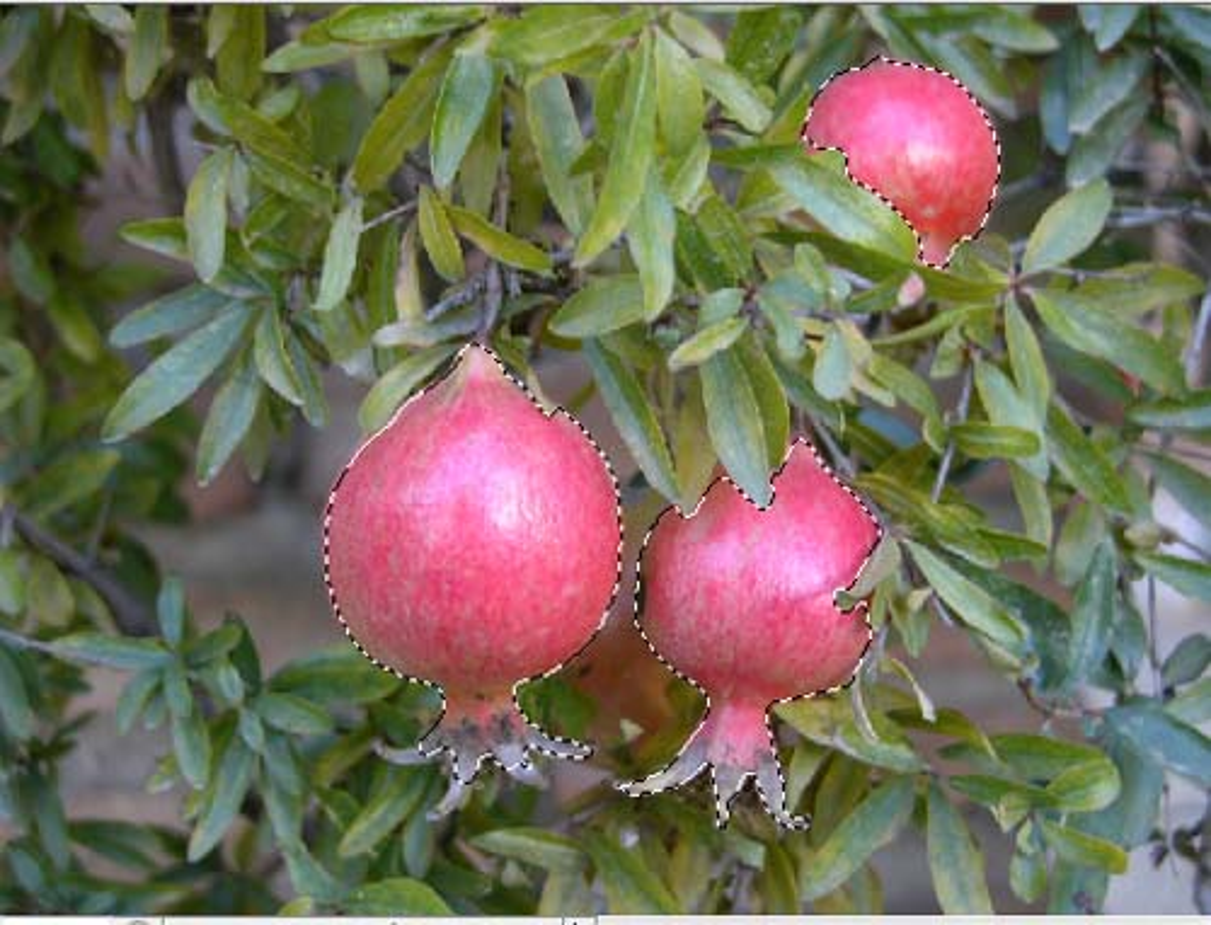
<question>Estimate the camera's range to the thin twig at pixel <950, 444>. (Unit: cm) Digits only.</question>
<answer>77</answer>
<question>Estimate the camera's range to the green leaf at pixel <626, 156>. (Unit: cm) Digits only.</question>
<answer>65</answer>
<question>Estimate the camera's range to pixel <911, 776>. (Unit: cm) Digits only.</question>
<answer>81</answer>
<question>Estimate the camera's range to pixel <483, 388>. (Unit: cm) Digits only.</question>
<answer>67</answer>
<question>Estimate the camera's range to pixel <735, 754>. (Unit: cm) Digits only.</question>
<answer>71</answer>
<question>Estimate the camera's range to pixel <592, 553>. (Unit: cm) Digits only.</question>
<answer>66</answer>
